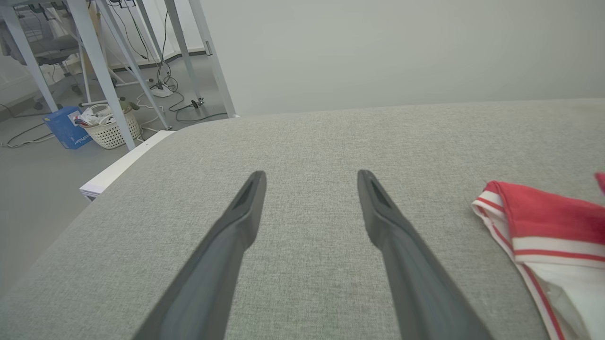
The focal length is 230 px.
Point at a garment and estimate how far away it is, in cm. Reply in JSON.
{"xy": [545, 225], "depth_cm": 15.2}
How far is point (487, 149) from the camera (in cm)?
25.4
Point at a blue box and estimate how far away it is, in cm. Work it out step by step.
Pixel: (72, 135)
Edges: (59, 109), (77, 147)
Size in the image = √((77 - 59)² + (147 - 109)²) = 42 px
Real size ≈ 22.6 cm
Distance from the camera = focal length · real size / size in the image = 230 · 22.6 / 42 = 123.8 cm
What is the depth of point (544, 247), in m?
0.147
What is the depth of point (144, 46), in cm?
234.0
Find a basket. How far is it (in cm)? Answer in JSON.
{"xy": [106, 135], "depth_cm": 116.6}
